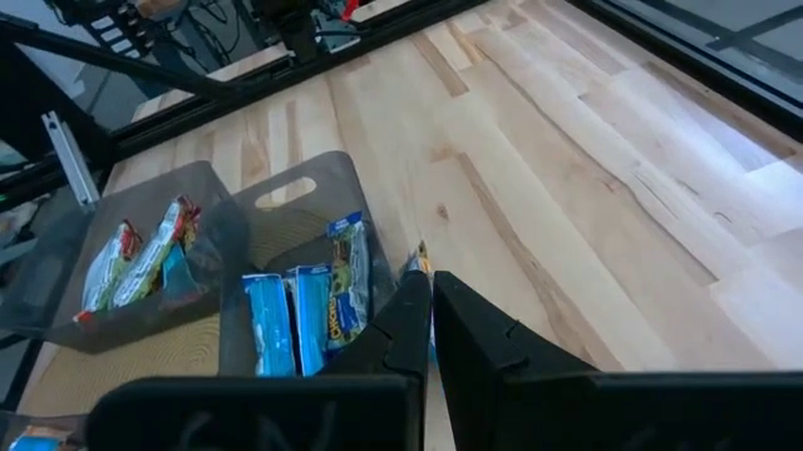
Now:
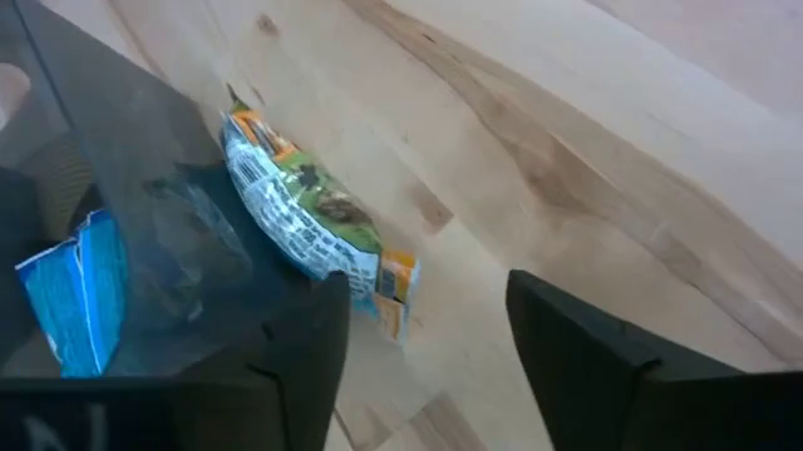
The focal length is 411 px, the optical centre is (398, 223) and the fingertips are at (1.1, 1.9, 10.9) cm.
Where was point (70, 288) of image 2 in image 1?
[277, 303]
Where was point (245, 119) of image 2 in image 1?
[424, 263]
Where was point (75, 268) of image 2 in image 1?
[282, 294]
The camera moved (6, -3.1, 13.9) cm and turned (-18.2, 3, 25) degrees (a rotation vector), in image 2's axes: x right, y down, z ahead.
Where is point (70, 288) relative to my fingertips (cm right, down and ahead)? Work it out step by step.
Match in image 1: (277, 303)
Lens distortion: small
With the camera's turn undone = (277, 303) rotated by (18.2, -3, -25) degrees = (275, 223)
Disparity in x = 275 − 70 = 205 px
Pixels from centre = 275 − 398 = -123 px
Depth = (focal length × move right − pixels from centre × move ahead) ÷ disparity = (411 × 6 − (-123) × 13.9) ÷ 205 = (2466 − (-1709.7)) ÷ 205 = 4175.7 ÷ 205 = 20.4 cm
Right of the camera ≈ -16.5 cm
Down from the camera ≈ 3.3 cm
Offset = (right, down, depth) − fingertips = (-16.5, 3.3, 20.4) − (1.1, 1.9, 10.9) = (-17.6, 1.4, 9.5) cm
Is that point where the fingertips would close? no
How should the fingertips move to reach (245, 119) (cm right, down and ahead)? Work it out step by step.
Match in image 1: (424, 263)
Lens distortion: small
With the camera's turn undone = (424, 263) rotated by (18.2, -3, -25) degrees = (389, 125)
Disparity in x = 389 − 245 = 144 px
Pixels from centre = 389 − 398 = -9 px
Depth = (focal length × move right − pixels from centre × move ahead) ÷ disparity = (411 × 6 − (-9) × 13.9) ÷ 144 = (2466 − (-125.1)) ÷ 144 = 2591.1 ÷ 144 = 18.0 cm
Right of the camera = (x − centre x) × depth ÷ focal length = (245 − 398) × 18.0 ÷ 411 = -6.7 cm
Down from the camera = (y − centre y) × depth ÷ focal length = (119 − 223) × 18.0 ÷ 411 = -4.6 cm
Offset = (right, down, depth) − fingertips = (-6.7, -4.6, 18.0) − (1.1, 1.9, 10.9) = (-7.8, -6.5, 7.1) cm
Is that point where the fingertips would close? no
